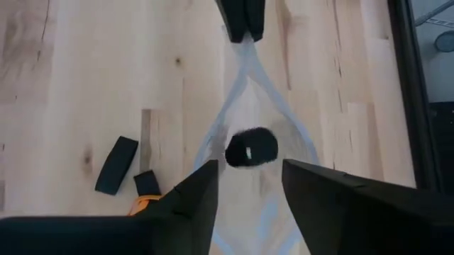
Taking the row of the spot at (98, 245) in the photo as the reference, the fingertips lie above it.
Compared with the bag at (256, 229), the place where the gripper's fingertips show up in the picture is higher.
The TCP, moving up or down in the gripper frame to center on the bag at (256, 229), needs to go 5.4 inches down.
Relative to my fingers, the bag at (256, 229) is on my right.
